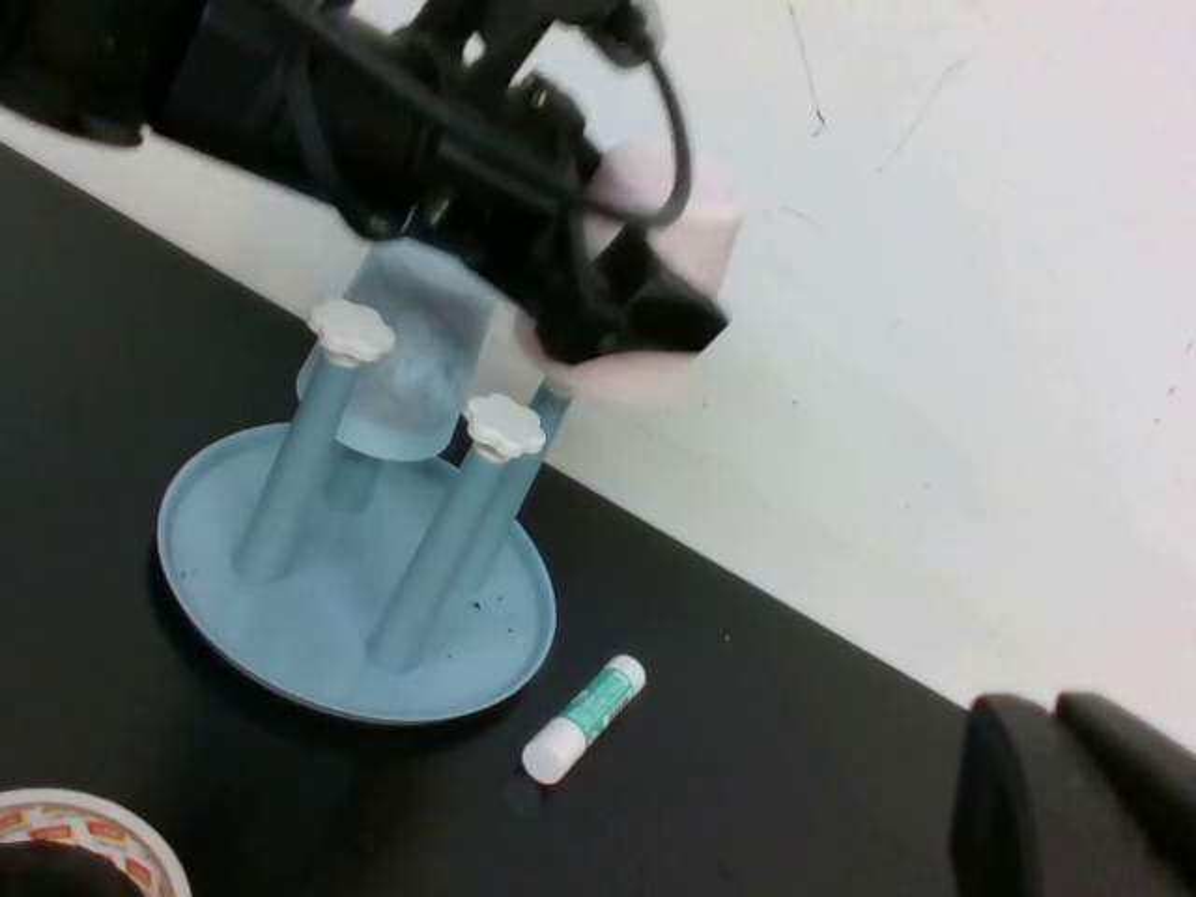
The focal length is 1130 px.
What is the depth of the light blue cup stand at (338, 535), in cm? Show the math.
Actual size: about 17.6 cm
Edges: (187, 463), (552, 639)
Size in pixels = sqrt((552 - 187)^2 + (639 - 463)^2) = 405 px
Distance = focal length * actual size / size in pixels = 1130 * 17.6 / 405 = 49.1 cm
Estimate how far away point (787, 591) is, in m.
0.630
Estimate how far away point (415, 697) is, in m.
0.457
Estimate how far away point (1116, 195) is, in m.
0.479
